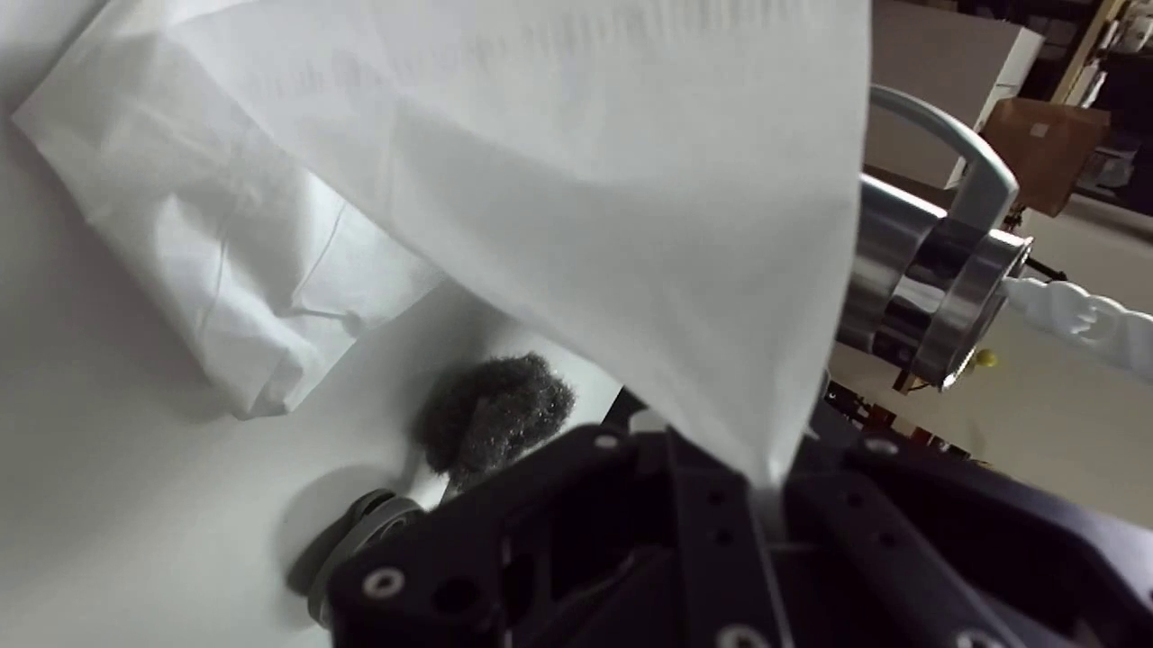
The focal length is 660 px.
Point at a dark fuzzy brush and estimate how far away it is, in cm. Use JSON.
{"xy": [502, 410], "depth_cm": 39.1}
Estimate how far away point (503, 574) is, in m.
0.095
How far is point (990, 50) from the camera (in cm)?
212.1
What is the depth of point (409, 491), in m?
0.425
